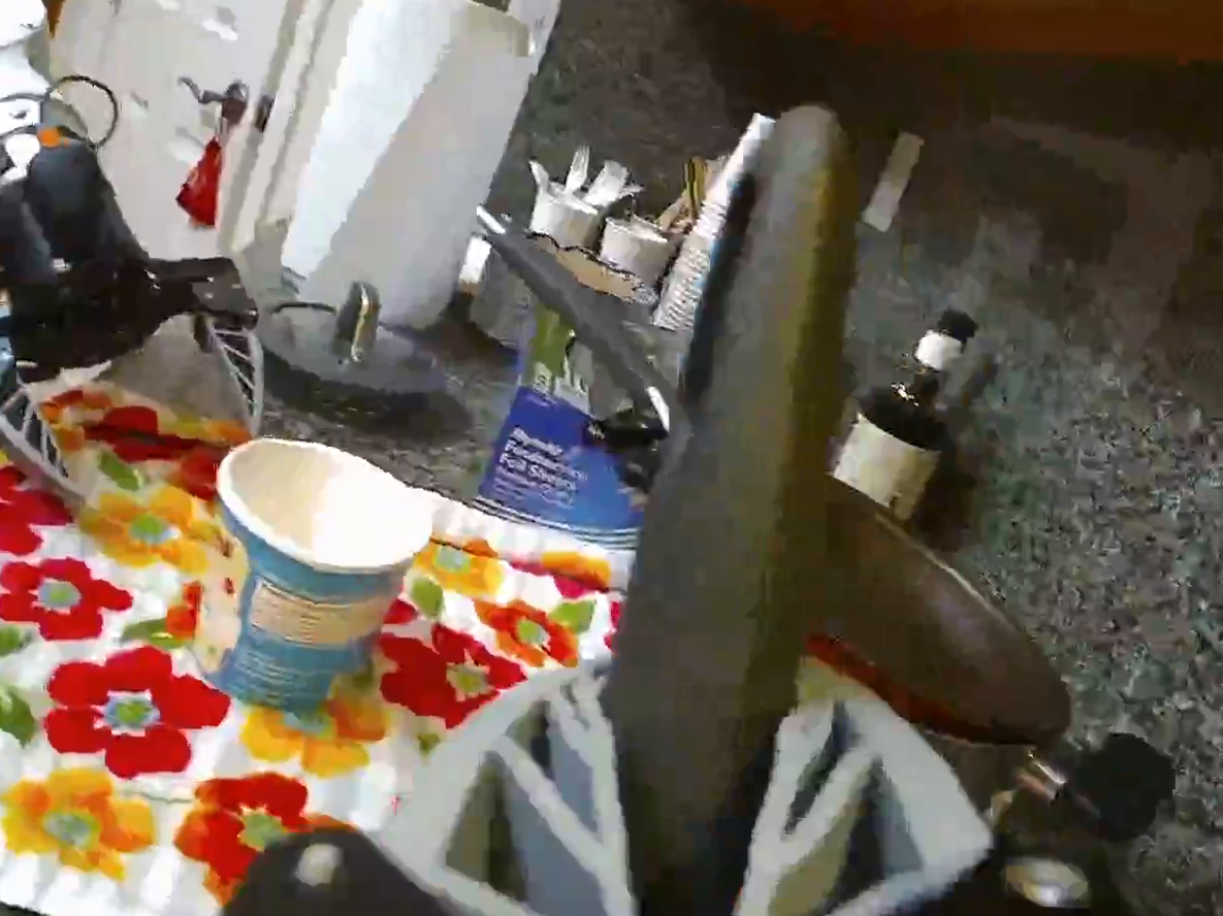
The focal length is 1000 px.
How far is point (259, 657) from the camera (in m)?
0.388
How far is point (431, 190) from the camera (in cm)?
82.8
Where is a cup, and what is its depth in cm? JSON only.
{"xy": [285, 648], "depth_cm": 38.8}
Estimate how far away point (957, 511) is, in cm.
79.7
